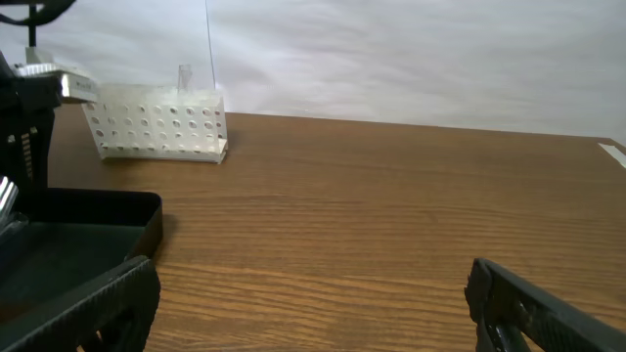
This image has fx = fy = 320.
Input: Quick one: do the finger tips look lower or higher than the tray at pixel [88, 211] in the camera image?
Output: lower
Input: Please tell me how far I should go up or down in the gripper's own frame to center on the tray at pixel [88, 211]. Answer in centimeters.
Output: 12.3cm down
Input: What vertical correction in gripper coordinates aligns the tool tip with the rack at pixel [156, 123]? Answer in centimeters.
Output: 6.9cm down
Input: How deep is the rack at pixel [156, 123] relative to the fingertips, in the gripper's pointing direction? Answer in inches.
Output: 13.8in
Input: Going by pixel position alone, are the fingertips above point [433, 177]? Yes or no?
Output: no
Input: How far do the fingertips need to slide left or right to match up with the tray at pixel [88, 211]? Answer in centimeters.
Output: 24.9cm to the left
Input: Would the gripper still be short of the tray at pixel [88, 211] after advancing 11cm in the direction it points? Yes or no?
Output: yes
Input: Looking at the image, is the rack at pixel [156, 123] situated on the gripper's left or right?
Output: left
